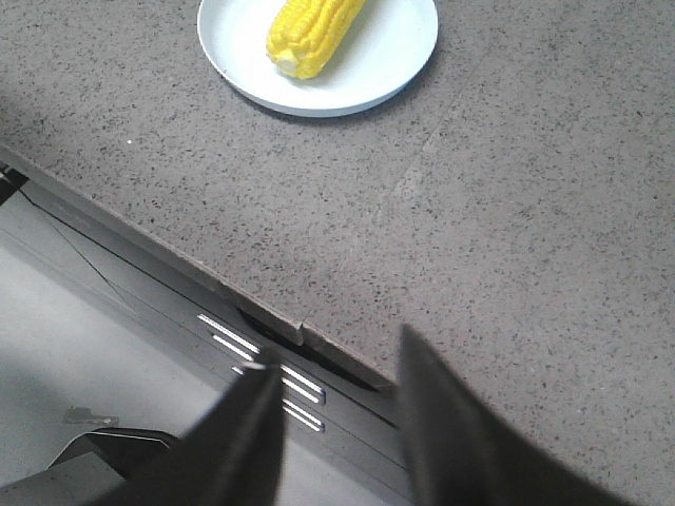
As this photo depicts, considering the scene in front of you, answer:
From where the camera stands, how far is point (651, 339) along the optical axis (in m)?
0.312

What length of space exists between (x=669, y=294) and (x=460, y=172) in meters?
0.150

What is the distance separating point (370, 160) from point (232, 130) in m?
0.102

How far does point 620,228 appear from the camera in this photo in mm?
347

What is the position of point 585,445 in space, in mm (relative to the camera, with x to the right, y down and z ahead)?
(136, 111, 284)

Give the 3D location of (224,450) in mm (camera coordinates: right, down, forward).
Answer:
(-16, 30, 74)

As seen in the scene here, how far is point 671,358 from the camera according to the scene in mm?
307

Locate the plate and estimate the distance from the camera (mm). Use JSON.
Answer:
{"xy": [380, 63], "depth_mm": 406}

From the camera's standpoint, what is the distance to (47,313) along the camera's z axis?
1.167m

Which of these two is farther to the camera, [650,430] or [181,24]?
[181,24]

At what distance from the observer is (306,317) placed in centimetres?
31.4

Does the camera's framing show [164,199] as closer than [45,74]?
Yes

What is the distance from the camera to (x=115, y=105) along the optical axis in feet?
1.257

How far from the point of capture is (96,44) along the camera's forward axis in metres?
0.410

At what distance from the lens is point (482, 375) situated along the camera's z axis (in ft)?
0.985

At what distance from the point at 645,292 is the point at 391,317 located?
6.31 inches

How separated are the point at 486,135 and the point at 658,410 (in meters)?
0.205

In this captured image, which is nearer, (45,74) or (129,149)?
(129,149)
